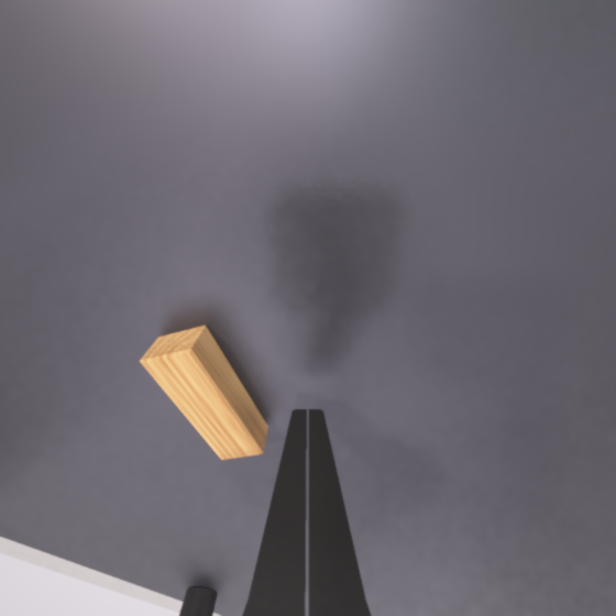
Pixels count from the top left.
- the cylinder seen at column 198, row 602 ↔ the block seen at column 207, row 392 distance: 34cm
- depth to the spot at pixel column 228, row 447: 14cm
- the block seen at column 207, row 392 depth value: 12cm
- point-to-point distance the spot at pixel column 132, row 34–the spot at pixel column 56, row 374: 15cm
- the spot at pixel column 56, row 374 z-depth: 14cm
- range to the cylinder seen at column 198, row 602: 30cm
